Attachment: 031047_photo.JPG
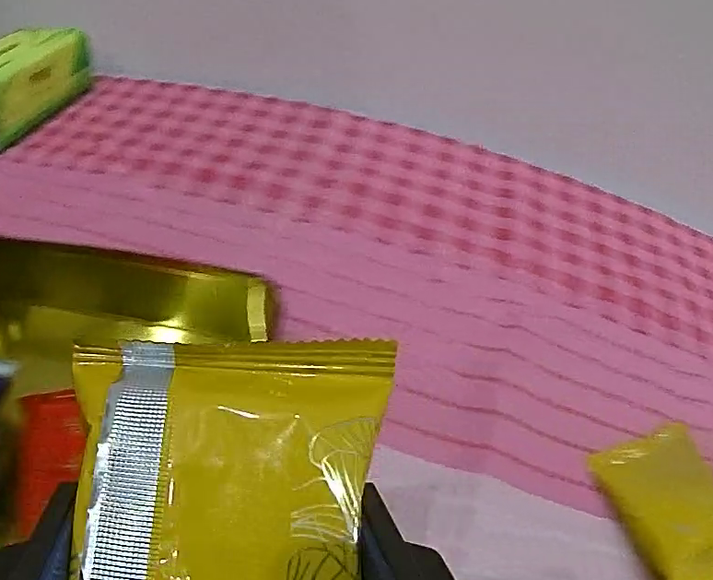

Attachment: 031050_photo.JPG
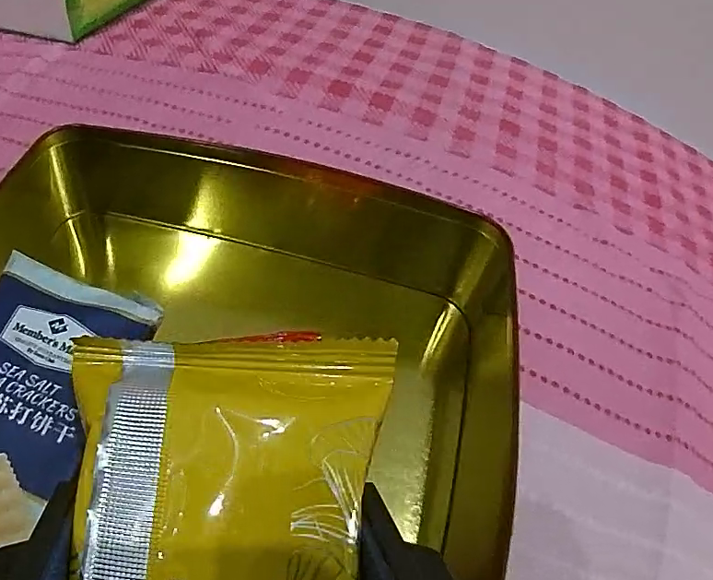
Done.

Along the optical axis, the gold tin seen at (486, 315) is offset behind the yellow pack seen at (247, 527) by 9.6cm.
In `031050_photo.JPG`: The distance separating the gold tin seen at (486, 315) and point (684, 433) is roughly 11.9cm.
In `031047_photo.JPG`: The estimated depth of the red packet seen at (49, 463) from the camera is 18.9cm.
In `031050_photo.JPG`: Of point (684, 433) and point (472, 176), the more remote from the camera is point (472, 176).
